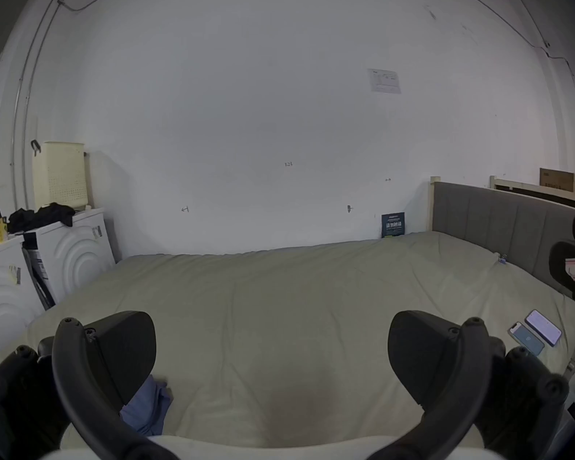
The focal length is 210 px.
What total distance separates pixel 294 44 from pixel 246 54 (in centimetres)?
29.4

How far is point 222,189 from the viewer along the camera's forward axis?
1131 millimetres

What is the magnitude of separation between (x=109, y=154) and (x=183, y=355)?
1.40 meters

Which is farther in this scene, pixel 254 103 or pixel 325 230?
pixel 325 230

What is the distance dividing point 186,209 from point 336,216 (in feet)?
2.99

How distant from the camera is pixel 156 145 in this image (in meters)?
1.03

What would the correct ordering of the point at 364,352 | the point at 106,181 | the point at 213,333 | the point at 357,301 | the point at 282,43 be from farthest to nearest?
the point at 106,181 → the point at 282,43 → the point at 357,301 → the point at 213,333 → the point at 364,352

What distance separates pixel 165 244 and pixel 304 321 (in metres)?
1.07

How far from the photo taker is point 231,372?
39.9 centimetres

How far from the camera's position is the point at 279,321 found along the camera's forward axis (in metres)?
0.58

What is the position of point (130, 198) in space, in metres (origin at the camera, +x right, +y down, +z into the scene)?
(-1.051, -0.192, 1.106)

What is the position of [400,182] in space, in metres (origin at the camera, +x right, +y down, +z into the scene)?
(0.726, -0.290, 1.176)

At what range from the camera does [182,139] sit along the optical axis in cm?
103.3

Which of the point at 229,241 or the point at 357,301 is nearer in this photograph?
the point at 357,301

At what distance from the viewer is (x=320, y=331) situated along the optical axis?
0.52 metres

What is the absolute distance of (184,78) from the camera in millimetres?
920

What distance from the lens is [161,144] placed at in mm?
1029

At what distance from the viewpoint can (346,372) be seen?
0.39m

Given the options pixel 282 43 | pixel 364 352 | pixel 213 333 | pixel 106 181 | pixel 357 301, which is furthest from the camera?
pixel 106 181

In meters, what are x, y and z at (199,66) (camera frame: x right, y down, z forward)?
(-0.520, -0.979, 0.905)

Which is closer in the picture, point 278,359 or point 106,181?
point 278,359

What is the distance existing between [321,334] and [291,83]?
3.958 ft

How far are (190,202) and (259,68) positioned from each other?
35.59 inches
